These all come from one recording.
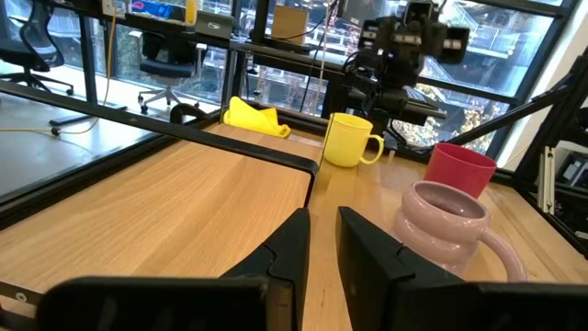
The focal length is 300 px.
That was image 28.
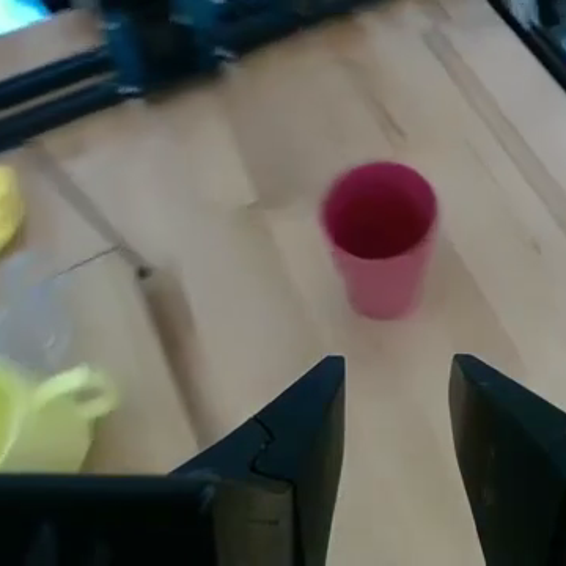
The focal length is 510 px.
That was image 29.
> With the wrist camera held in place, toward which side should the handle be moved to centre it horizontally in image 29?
right
